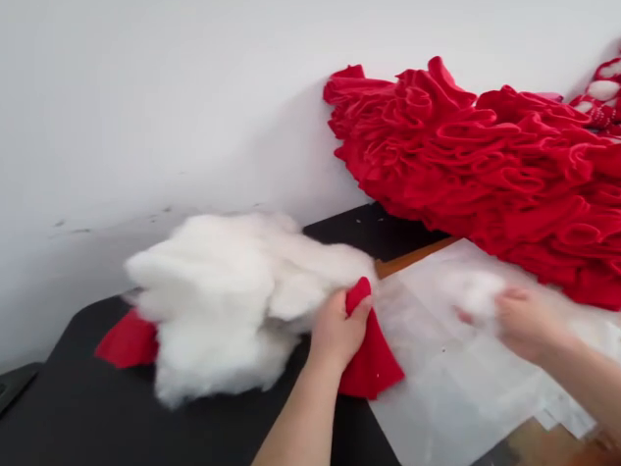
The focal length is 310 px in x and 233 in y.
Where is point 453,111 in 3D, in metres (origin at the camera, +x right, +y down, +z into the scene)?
(0.166, -0.189, 0.314)

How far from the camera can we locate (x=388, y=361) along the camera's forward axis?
1.214 ft

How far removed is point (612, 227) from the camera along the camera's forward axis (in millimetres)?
287

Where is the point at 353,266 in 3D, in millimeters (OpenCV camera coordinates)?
(63, 62, 453)

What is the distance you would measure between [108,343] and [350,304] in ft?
1.119

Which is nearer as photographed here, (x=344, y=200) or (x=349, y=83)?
(x=349, y=83)

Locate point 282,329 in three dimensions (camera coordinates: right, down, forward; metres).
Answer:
(-0.030, 0.164, 0.464)

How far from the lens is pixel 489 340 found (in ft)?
1.161

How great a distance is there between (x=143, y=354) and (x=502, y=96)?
0.626 m

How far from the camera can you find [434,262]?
0.482 m

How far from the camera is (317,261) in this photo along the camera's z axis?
0.443 m

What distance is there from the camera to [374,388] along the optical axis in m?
0.361

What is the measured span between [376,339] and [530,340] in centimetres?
16.5

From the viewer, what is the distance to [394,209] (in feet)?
1.989

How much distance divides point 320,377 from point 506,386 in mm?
183

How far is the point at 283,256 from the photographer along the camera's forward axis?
1.432 ft

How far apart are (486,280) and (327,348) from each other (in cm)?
18.8

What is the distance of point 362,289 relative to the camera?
42.5 centimetres

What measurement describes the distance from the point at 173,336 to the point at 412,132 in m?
0.407
